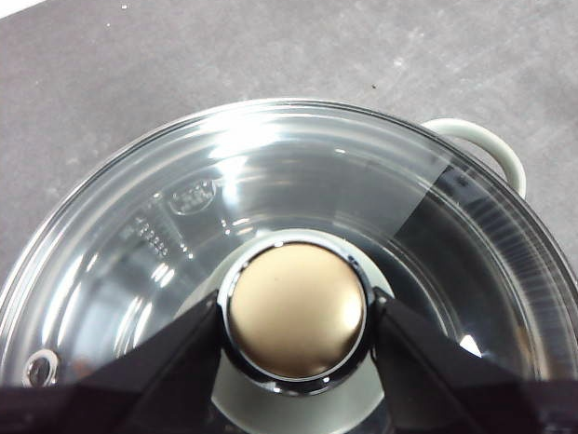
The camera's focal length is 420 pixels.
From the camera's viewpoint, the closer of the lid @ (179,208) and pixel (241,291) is pixel (241,291).
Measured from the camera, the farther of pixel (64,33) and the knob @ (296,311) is pixel (64,33).
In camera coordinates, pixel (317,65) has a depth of 412 mm.
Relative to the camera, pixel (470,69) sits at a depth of 407 mm.
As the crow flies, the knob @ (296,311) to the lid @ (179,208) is 126 mm.
